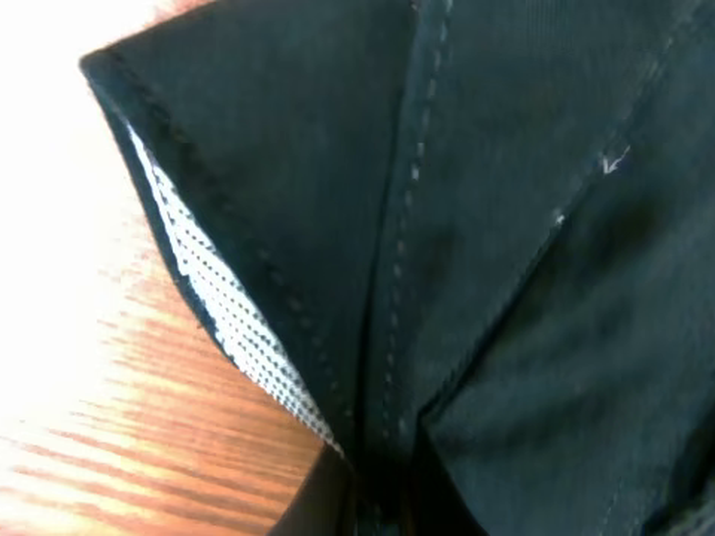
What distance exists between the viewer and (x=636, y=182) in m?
0.10

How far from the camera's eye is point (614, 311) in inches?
4.34

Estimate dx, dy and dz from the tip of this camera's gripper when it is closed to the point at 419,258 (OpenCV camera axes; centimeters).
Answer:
(0.8, -3.6, 0.2)

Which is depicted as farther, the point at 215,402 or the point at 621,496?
the point at 621,496

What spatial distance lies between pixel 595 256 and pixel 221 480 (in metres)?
0.10

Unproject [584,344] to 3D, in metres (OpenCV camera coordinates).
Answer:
(0.053, 0.018, 0.110)

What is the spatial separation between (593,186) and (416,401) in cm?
6.0

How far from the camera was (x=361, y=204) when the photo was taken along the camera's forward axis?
94 millimetres

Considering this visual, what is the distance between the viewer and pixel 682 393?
4.71 inches

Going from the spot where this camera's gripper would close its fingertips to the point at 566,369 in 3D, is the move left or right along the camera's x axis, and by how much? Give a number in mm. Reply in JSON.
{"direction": "right", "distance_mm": 44}

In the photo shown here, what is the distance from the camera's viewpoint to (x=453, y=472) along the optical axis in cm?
10.7

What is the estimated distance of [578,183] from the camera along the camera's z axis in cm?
10.2

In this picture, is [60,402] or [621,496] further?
[621,496]

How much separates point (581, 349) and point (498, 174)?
4.6cm

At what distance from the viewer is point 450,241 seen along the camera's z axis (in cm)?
9.8

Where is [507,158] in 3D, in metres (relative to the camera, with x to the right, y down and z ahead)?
(0.031, -0.023, 0.098)

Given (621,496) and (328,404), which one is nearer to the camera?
(328,404)

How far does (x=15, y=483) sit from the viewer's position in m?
0.10

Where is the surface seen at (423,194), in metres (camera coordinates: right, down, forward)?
(0.013, -0.015, 0.096)

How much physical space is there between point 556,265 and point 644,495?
71 mm

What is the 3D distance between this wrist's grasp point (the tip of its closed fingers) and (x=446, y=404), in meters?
0.02

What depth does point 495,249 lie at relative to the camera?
0.328 feet

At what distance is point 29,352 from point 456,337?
0.08 m

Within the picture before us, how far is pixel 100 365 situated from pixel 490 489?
0.09 metres

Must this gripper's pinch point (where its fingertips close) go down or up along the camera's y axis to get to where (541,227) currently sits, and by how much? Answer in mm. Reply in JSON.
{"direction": "up", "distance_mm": 43}
